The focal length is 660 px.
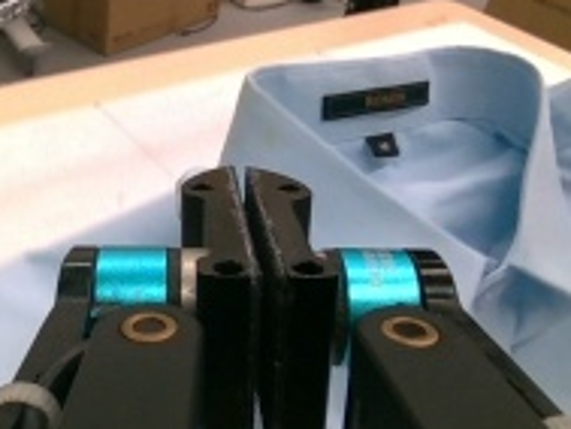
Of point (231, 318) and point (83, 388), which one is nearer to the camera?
point (83, 388)

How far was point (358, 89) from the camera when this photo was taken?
245 millimetres

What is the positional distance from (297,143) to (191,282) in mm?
134

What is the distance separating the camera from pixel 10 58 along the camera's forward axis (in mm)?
1711

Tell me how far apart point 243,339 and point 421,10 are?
0.686 metres

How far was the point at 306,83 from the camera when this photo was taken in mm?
234

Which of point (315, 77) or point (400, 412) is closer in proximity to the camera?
point (400, 412)

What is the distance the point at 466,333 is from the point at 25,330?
22.1cm

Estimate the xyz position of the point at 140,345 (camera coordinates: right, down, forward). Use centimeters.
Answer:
(-1.5, 1.4, 6.8)

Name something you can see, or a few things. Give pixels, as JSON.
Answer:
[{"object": "collar", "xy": [445, 167]}]

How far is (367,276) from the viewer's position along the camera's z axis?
0.089 metres

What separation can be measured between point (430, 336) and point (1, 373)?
20.8 centimetres

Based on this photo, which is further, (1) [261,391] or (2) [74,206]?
(2) [74,206]

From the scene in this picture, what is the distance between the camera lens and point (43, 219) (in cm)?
32.0

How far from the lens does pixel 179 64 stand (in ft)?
1.568

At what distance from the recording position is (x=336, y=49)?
0.547 meters

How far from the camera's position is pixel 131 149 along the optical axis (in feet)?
1.253

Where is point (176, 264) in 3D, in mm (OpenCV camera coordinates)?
(-15, 7, 89)
